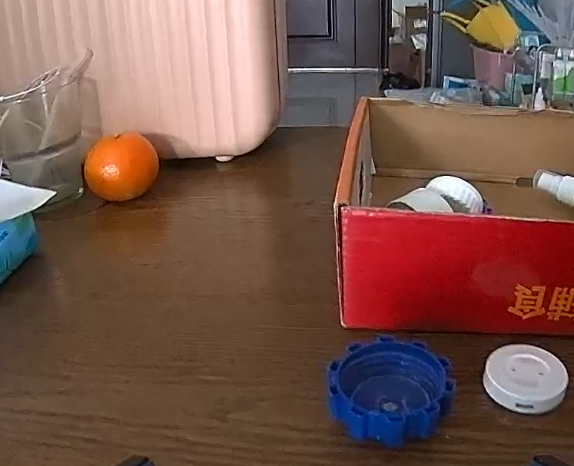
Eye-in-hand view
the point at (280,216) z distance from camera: 43.6 centimetres
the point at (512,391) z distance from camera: 23.7 centimetres
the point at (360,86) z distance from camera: 425.0 centimetres
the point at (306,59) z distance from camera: 478.7 centimetres
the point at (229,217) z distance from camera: 43.9 centimetres
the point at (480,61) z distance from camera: 264.2 centimetres
